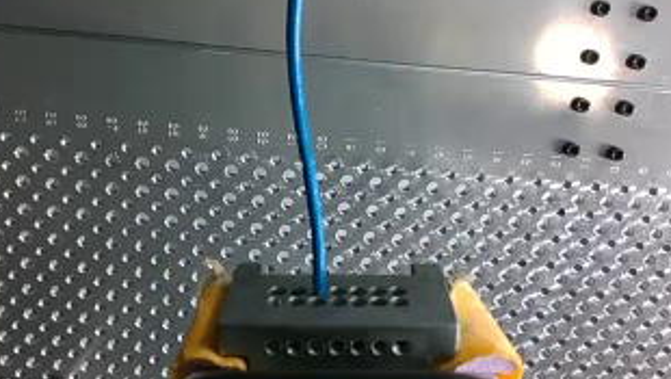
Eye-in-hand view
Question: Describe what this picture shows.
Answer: A blue cable runs down to a dark block with rows of holes, flanked by yellow-orange pieces, in front of a shiny metal surface full of holes.

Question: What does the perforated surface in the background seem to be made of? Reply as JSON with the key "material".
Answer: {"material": "metal"}

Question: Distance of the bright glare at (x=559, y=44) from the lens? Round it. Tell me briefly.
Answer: 43 cm or so.

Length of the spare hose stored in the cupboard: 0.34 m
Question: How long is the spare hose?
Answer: 0.34 m

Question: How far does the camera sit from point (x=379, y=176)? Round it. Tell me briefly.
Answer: Estimated at 45 cm.

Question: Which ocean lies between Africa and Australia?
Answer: The Indian Ocean lies between Africa and Australia.

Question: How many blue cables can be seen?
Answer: There is one blue cable.

